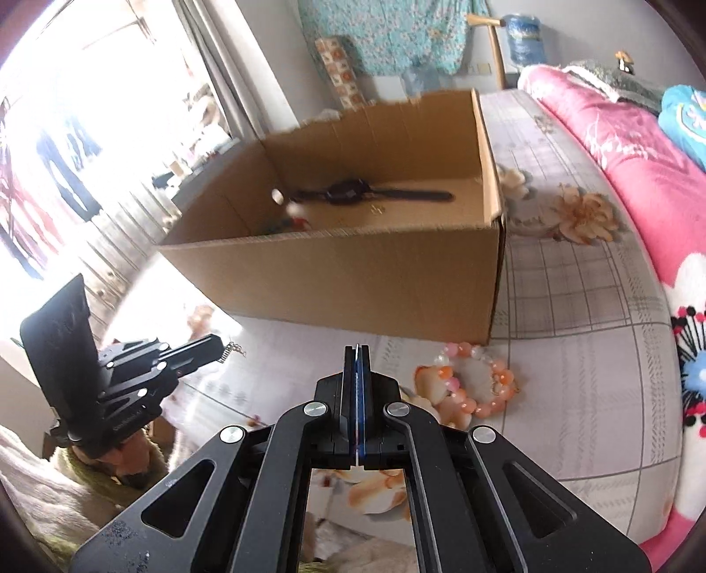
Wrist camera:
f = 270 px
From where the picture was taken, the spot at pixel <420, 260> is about 0.115 m away.
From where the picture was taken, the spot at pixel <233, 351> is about 0.247 m away.
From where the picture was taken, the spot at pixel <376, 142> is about 0.278 m away.
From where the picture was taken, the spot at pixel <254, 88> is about 1.321 m away.
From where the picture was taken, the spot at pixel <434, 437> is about 0.064 m away.
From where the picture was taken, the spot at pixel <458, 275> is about 0.116 m away.
